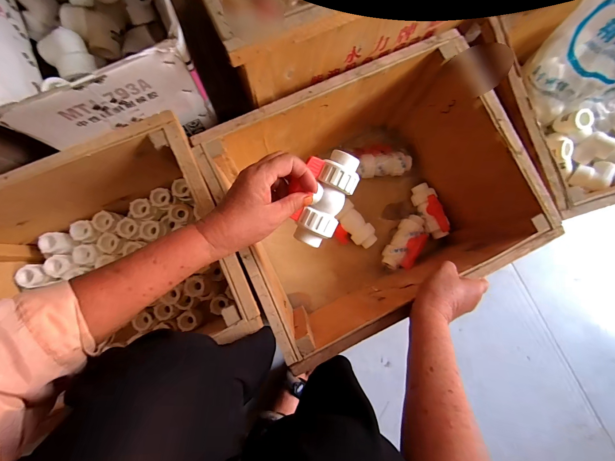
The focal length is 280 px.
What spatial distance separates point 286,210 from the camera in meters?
0.289

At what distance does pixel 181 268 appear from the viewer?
0.248 metres

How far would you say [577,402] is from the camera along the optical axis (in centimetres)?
63.6

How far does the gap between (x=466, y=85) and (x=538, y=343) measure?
60.3 centimetres

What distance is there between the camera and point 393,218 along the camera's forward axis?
66.6cm

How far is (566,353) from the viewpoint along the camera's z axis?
629 mm

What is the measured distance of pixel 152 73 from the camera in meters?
0.314

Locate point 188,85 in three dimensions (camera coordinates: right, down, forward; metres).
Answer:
(-0.150, -0.183, 0.357)

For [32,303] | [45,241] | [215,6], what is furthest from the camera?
[45,241]

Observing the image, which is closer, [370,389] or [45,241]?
[45,241]

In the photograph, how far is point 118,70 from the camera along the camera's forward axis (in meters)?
0.290

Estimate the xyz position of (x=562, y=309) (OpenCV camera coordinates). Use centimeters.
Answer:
(59.2, 18.2, 65.5)

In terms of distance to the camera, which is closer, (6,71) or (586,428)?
(6,71)

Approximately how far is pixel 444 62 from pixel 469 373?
27.57 inches

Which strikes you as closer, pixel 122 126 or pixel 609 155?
pixel 122 126

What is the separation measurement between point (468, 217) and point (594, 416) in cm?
54.3

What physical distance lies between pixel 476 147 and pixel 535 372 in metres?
0.551

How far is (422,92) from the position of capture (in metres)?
0.517

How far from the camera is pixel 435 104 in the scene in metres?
0.510

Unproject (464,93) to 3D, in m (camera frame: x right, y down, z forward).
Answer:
(0.247, -0.217, 0.446)

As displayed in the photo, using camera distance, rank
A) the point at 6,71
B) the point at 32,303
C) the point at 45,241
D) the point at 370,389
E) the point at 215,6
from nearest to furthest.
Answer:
1. the point at 32,303
2. the point at 215,6
3. the point at 6,71
4. the point at 45,241
5. the point at 370,389

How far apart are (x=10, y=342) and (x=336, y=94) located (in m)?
0.440

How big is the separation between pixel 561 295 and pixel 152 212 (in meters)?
0.922
